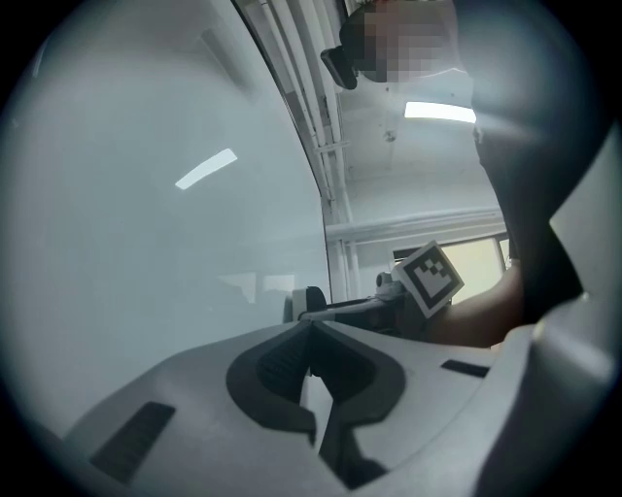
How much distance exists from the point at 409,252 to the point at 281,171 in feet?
8.29

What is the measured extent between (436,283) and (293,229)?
0.762ft

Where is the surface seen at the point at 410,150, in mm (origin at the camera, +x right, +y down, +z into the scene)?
(1722, -1671, 1950)

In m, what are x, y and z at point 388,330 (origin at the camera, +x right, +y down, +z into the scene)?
(0.084, 0.089, 0.135)

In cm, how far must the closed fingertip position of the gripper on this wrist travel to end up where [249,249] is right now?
8.8

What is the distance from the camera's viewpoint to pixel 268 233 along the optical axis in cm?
17.7

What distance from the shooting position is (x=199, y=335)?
6.8cm

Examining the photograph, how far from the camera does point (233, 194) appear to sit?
0.12 m

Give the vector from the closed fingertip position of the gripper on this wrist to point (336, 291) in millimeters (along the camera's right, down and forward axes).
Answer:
(381, 589, 1966)

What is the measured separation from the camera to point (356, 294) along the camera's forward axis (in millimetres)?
1941

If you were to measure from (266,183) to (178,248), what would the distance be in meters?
0.15

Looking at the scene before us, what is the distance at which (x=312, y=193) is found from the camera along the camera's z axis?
53.6cm

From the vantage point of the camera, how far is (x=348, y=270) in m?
2.12

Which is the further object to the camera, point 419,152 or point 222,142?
point 419,152

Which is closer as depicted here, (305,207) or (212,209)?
(212,209)

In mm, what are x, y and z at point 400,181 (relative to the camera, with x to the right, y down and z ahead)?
(1664, -1233, 2303)

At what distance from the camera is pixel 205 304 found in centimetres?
7.9

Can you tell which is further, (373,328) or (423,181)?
(423,181)

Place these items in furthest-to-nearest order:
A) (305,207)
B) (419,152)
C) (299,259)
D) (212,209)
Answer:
(419,152) > (305,207) > (299,259) > (212,209)

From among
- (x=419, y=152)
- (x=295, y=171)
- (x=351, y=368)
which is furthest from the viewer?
(x=419, y=152)

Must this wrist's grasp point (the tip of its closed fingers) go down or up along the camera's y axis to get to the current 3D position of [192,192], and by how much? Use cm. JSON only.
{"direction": "up", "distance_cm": 9.0}

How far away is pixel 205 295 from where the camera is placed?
0.08 meters

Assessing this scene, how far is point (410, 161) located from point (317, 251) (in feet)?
9.72

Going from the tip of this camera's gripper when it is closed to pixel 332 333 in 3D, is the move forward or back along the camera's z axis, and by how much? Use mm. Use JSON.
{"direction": "back", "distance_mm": 28}

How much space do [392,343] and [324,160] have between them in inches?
76.84

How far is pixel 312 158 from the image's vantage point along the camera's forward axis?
2100 millimetres

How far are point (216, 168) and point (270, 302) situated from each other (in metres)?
0.14
